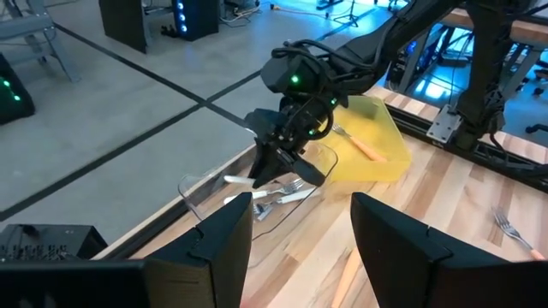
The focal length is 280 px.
measured depth of the point at <69, 118> (metres): 2.09
depth separation the point at <465, 238> to the point at <61, 131> (metres): 1.46
the point at <142, 113> observed depth (metres): 2.17
the point at <377, 33> distance from the point at <465, 238> (metres): 0.40
measured distance the point at <172, 120> to the point at <254, 123> (metres): 1.83
closer to viewer the point at <172, 120> vs the point at <254, 123>: point at <254, 123>
